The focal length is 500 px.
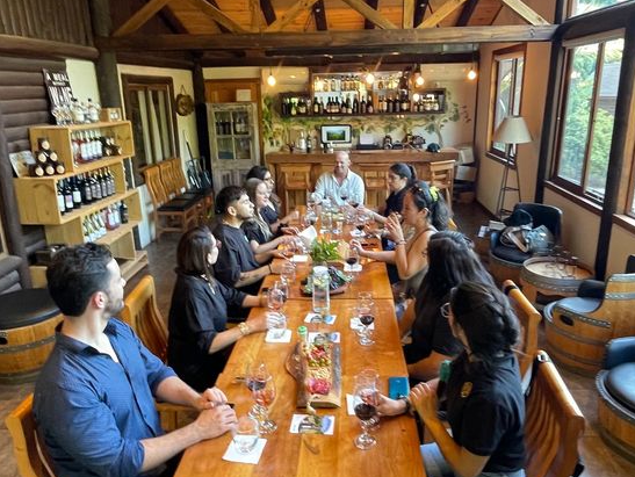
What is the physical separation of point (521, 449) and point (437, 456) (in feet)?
1.54

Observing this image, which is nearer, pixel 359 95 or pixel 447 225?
pixel 447 225

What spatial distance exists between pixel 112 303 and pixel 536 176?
18.6 ft

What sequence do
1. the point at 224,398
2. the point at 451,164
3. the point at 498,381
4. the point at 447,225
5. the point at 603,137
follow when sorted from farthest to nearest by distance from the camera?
the point at 451,164 > the point at 603,137 > the point at 447,225 > the point at 224,398 > the point at 498,381

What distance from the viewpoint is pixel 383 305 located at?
2.93 m

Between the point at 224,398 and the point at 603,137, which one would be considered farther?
the point at 603,137

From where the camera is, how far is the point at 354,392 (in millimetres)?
1982

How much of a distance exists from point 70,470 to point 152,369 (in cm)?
55

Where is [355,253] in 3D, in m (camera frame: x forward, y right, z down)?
(3.75, 0.29, 0.11)

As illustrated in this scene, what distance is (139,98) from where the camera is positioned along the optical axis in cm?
741

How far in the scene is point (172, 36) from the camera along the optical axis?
5.79 m

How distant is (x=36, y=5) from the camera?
192 inches

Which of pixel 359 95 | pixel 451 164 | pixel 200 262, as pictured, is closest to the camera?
pixel 200 262

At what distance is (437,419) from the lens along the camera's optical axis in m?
1.92

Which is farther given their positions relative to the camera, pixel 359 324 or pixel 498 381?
pixel 359 324

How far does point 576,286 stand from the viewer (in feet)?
13.6

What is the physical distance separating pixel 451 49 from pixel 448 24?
0.43 m

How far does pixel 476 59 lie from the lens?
9.05 meters

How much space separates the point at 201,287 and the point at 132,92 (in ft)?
18.1

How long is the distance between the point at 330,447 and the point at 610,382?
6.74ft

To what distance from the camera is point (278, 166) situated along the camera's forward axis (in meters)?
8.38

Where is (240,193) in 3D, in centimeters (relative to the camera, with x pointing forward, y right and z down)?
(368, -56, -33)

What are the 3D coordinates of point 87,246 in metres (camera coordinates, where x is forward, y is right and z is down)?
(1.87, -0.85, 0.03)
